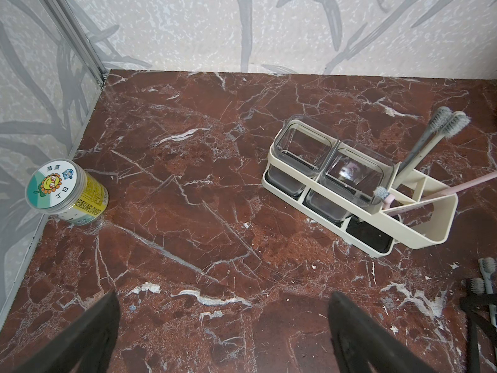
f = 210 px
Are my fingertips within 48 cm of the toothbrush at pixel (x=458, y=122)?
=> yes
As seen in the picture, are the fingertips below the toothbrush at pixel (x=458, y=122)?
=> yes
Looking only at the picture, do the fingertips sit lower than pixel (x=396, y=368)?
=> no
